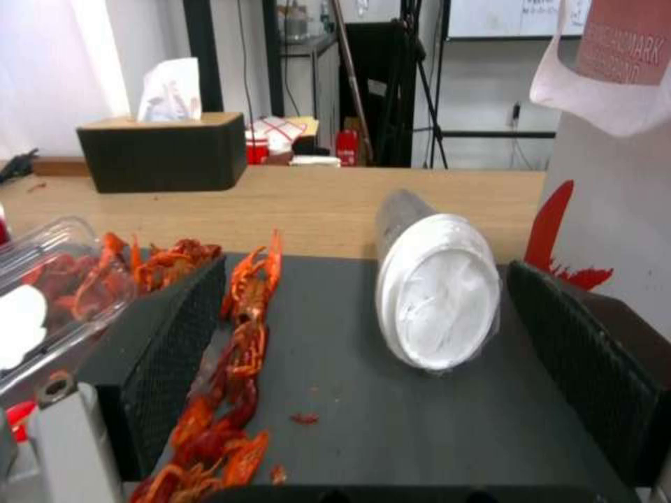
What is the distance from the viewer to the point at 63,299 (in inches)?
11.12

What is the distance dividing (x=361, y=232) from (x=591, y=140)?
24.9 cm

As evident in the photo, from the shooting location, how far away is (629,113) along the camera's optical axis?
0.341 feet

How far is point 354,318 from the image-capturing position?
0.308m

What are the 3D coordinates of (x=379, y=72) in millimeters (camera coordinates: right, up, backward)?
(297, 935, -2339)

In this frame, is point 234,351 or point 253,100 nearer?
point 234,351

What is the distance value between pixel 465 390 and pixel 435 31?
90.67 inches

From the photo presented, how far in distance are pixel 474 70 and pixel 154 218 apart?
236.4cm

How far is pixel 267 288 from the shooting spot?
12.50 inches

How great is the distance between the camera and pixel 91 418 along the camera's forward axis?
0.063 meters

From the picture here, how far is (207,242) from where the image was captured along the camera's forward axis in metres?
0.419

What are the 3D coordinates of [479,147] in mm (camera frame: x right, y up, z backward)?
(1053, 585, -2493)

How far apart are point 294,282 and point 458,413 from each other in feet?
0.600

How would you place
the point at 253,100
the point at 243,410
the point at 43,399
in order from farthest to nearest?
1. the point at 253,100
2. the point at 243,410
3. the point at 43,399

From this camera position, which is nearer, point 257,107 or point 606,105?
point 606,105

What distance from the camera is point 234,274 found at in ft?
1.062

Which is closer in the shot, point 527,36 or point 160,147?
point 160,147

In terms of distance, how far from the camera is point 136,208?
49.7cm

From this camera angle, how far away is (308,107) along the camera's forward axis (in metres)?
1.606

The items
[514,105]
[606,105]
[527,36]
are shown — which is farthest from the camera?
[514,105]

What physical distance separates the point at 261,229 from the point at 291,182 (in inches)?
5.29

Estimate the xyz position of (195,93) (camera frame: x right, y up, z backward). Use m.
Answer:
(-0.219, 0.186, -0.527)

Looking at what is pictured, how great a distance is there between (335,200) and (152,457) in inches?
17.20
